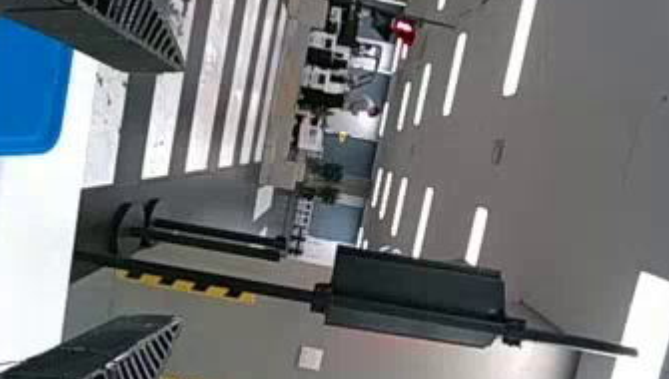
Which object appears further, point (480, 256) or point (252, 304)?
point (480, 256)

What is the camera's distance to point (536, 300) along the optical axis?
304.1cm

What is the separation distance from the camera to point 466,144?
5.376 m

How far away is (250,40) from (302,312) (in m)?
3.068

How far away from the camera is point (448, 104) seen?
6.576 m

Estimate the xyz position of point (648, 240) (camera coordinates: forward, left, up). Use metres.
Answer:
(2.105, -1.558, -0.254)

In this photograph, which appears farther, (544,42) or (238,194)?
(238,194)

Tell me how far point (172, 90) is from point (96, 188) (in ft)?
2.987

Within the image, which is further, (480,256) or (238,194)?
(238,194)

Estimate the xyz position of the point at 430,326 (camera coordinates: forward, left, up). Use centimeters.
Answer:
(173.5, -38.8, -55.5)

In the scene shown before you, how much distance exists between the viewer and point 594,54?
293.5 centimetres

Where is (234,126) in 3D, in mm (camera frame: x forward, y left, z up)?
(4440, 1018, 643)

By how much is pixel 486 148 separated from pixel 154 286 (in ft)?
11.772

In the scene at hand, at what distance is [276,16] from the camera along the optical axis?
5.523m

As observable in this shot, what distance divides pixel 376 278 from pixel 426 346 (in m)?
0.959

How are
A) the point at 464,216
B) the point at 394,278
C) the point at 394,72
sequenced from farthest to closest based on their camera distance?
the point at 394,72, the point at 464,216, the point at 394,278

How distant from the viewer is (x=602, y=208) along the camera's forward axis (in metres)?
2.519

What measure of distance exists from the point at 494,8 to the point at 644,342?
4.519 meters

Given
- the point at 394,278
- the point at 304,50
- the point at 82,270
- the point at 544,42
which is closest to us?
the point at 394,278

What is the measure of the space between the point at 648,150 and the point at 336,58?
8030 millimetres

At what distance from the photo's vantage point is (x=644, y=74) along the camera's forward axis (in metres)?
2.391

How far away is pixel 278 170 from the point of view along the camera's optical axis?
22.919 ft

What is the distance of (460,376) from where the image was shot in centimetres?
244.6
